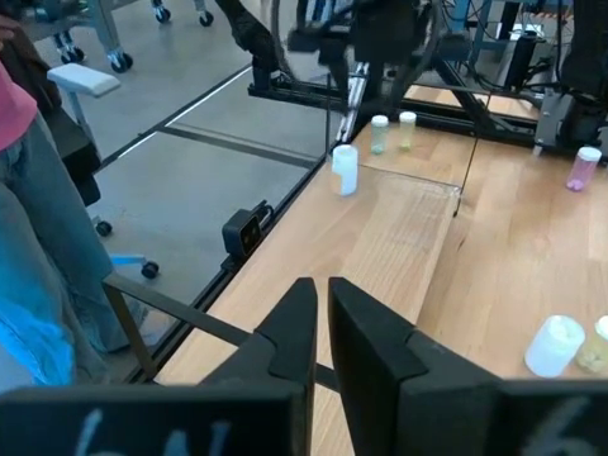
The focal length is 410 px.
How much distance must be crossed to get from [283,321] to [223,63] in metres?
3.755

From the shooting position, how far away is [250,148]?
7.946 ft

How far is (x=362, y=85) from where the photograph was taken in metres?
0.771

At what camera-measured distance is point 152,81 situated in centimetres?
327.6

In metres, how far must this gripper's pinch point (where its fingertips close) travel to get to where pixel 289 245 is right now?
0.386

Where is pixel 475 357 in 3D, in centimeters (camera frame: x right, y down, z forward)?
(17.6, 13.4, 42.6)

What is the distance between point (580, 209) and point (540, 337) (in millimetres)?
298

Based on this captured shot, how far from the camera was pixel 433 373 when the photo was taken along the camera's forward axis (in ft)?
0.197

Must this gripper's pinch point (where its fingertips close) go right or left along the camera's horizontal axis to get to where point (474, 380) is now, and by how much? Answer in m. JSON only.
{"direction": "right", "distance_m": 0.017}

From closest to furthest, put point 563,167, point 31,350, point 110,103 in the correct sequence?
point 563,167, point 31,350, point 110,103

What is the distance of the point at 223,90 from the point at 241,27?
2.420 m

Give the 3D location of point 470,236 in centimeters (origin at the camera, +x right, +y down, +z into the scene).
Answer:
(22.5, 1.1, 56.1)

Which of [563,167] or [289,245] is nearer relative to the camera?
[289,245]

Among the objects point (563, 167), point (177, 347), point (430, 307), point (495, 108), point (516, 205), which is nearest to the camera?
point (177, 347)

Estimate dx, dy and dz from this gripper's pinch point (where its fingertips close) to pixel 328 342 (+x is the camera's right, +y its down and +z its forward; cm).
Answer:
(1.7, 9.2, 28.6)

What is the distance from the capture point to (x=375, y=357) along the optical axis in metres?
0.070

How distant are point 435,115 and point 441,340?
19.39 inches

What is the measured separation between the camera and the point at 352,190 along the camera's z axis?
1.854 ft

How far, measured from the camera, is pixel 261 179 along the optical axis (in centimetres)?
218.4

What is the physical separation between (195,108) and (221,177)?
0.946 meters

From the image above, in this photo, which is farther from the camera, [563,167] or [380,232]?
[563,167]

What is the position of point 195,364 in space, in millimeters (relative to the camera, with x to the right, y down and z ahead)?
(-102, 128, 381)

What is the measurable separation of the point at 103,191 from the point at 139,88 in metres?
1.408

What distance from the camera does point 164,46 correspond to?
12.854 feet

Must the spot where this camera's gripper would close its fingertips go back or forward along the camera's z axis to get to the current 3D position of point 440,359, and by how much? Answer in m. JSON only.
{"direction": "back", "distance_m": 0.046}

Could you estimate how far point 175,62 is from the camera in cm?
356.1

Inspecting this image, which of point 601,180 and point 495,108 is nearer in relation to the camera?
point 601,180
